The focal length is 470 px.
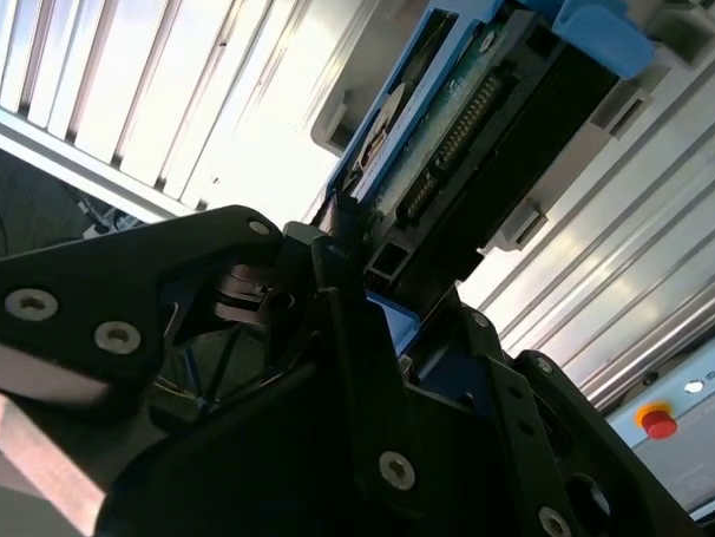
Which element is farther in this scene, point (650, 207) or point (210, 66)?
point (650, 207)

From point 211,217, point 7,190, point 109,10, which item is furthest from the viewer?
point 7,190

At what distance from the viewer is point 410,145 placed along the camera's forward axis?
138 millimetres

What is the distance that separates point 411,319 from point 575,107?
0.07 meters

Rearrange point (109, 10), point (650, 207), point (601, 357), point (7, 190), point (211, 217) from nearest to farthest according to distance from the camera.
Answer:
point (211, 217), point (109, 10), point (650, 207), point (601, 357), point (7, 190)

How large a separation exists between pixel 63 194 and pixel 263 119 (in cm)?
120.6

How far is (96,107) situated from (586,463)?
0.42 meters

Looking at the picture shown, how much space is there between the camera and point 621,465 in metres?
0.10

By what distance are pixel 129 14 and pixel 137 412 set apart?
1.204 ft

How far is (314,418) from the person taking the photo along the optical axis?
0.08 meters

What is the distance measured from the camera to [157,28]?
0.34 meters

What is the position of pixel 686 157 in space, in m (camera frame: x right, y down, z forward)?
(0.270, -0.091, 0.383)

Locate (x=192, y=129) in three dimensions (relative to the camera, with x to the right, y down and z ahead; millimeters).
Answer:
(-136, -115, 384)

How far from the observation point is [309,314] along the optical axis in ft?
0.34

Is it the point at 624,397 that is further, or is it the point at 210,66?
the point at 624,397

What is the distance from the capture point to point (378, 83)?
35.2 centimetres

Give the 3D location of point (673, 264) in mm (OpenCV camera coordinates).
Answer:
(295, -3, 437)

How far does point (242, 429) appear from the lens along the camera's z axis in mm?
70

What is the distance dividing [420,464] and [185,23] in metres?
0.37

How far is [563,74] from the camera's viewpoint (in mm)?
104

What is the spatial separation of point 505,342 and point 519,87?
41.8 cm

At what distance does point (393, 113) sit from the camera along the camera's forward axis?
176mm

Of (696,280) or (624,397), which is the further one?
(624,397)
